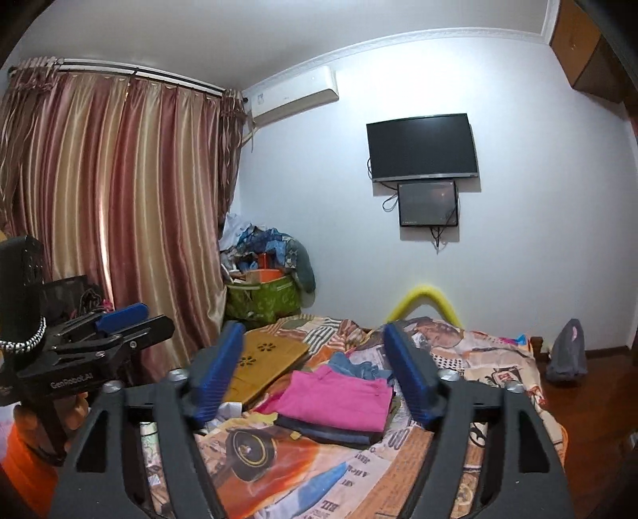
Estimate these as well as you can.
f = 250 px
the wooden board at pixel column 263, row 364 z-depth - 88 centimeters
depth to the cluttered green bag at pixel column 265, row 300 - 171 centimeters
point column 489, row 217 depth value - 124 centimeters
farther from camera (point column 466, row 262 vs point column 274, row 314) - Point column 274, row 314
viewer distance to point column 470, row 134 - 115 centimeters
